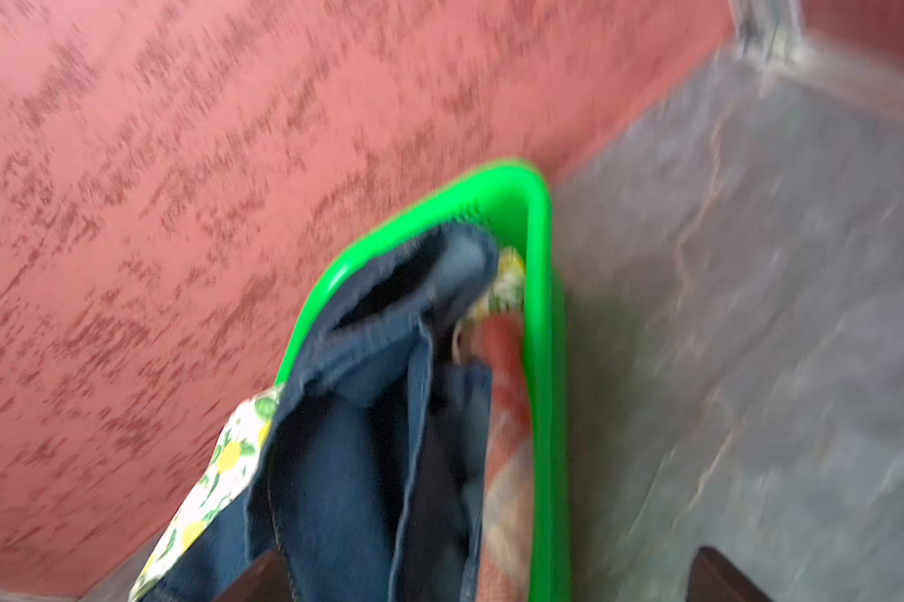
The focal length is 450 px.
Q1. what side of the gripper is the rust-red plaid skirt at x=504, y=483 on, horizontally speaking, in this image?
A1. right

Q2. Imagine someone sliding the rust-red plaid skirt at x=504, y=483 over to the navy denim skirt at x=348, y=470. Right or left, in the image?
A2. left

